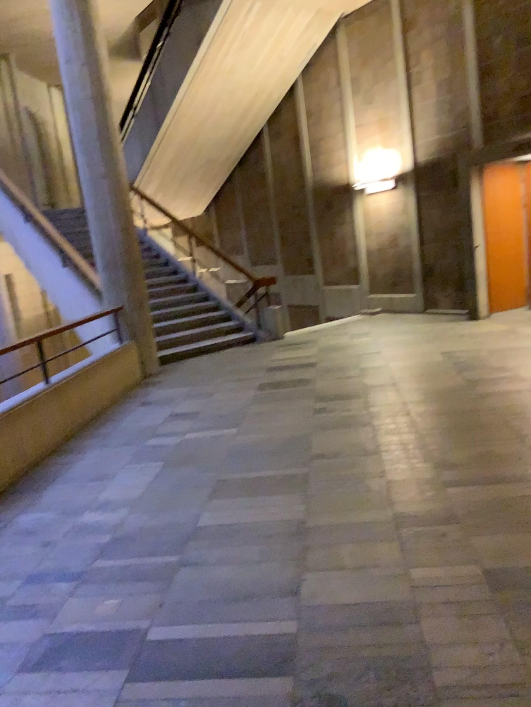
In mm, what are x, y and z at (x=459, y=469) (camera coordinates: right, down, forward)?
(1115, 709, 3363)

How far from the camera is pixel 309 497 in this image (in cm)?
327

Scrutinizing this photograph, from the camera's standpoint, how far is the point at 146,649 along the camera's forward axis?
219 centimetres

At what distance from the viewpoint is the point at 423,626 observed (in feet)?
6.90

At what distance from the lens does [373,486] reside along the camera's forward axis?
10.8 ft

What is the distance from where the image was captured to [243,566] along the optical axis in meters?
2.66

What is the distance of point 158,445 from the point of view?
444 centimetres

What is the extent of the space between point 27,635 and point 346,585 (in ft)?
4.26

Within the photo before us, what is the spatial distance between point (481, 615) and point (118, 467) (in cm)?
269

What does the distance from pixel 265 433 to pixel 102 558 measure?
170 centimetres

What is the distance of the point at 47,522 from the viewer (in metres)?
3.40

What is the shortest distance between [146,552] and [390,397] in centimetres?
257

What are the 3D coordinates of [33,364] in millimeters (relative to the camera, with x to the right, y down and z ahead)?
(-1897, 155, 4824)

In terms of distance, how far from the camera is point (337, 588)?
7.87 ft

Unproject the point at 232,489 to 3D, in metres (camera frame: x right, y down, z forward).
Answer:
(-0.19, 0.85, 3.50)

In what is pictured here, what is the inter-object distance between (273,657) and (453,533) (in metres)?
1.07

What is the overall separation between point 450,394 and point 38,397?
3277 mm

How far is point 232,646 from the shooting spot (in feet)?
7.00
